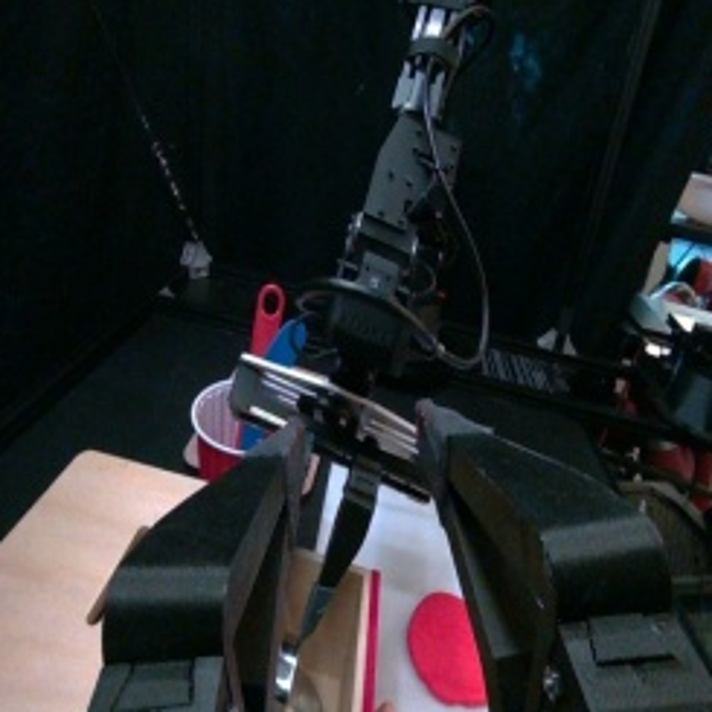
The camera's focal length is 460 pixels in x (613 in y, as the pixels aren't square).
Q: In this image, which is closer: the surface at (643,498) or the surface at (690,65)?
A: The surface at (690,65).
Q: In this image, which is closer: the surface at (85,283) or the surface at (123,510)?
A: The surface at (123,510).
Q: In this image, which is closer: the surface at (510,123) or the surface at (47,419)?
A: The surface at (47,419).
